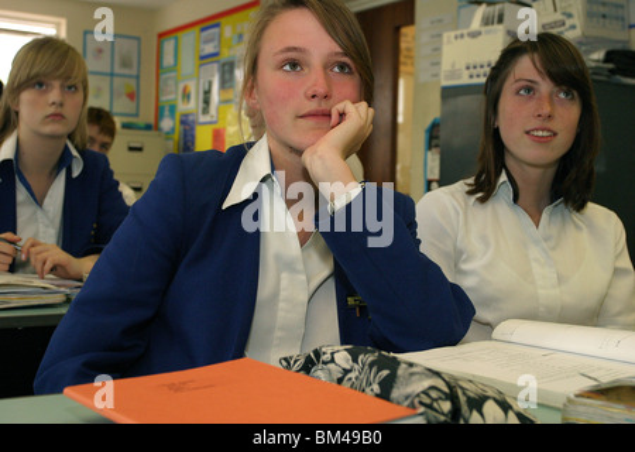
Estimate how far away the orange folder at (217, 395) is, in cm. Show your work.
Edges: (71, 399), (388, 401)
True size ≈ 27.2 cm
Size in pixels = sqrt((388 - 71)^2 + (401 - 399)^2) = 317 px
Focal length ≈ 670 px
Distance from the camera = focal length * true size / size in pixels = 670 * 27.2 / 317 = 57.5 cm
